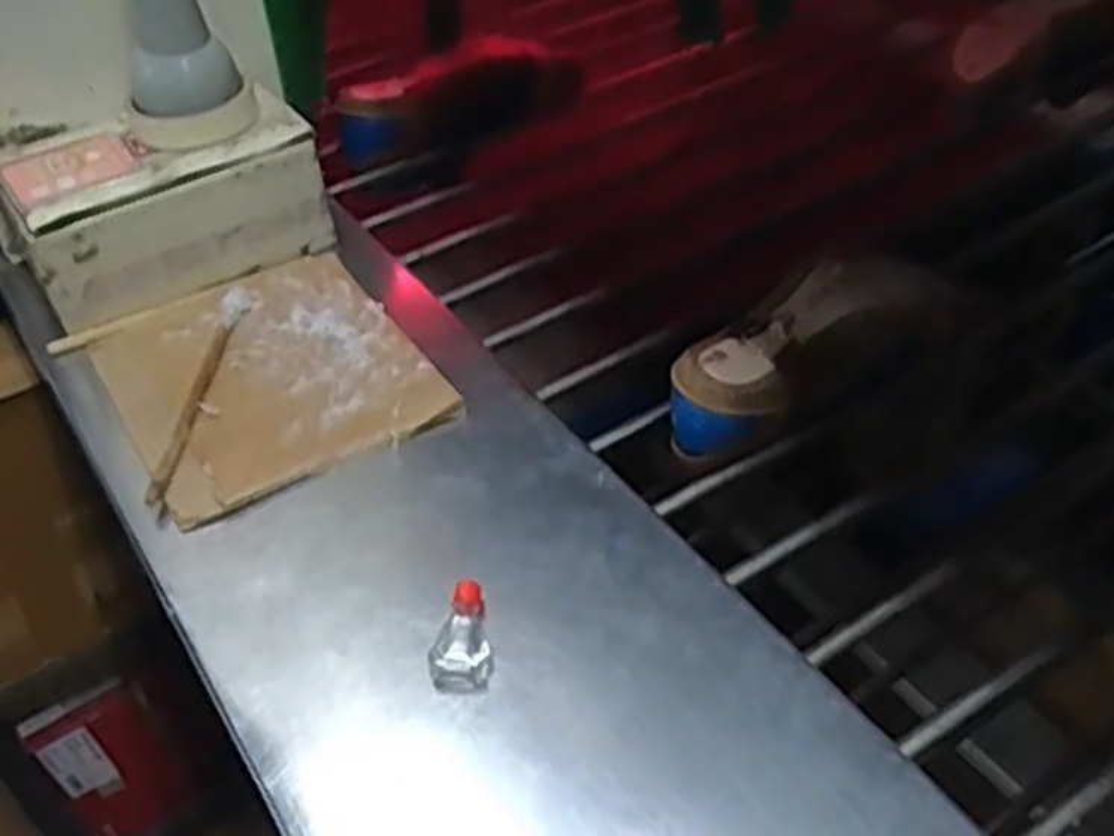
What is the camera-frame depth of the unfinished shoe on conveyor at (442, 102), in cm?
96.8
